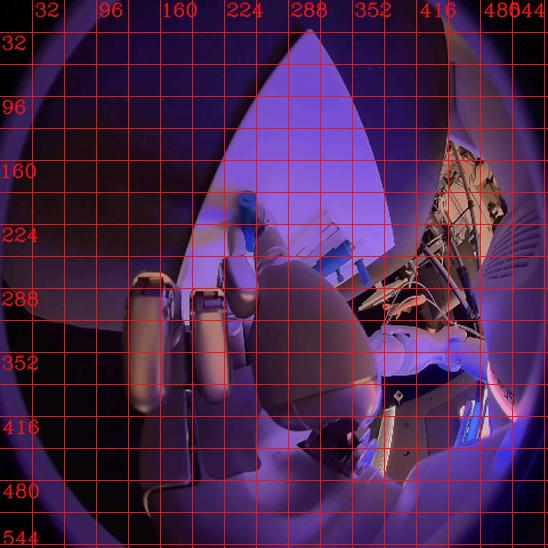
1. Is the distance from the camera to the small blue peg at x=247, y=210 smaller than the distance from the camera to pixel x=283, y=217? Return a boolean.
True
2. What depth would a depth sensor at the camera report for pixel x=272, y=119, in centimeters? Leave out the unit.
7.7
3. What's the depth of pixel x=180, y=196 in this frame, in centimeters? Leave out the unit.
10.1
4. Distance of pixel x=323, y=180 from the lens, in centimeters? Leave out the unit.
12.3
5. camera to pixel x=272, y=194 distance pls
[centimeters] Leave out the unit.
12.2
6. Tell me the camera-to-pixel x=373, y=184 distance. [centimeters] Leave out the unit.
13.7
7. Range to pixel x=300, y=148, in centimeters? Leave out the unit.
9.6
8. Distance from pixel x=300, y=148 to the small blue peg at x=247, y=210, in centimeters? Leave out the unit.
5.4
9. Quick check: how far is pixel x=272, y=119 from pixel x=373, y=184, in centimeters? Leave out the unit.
12.7
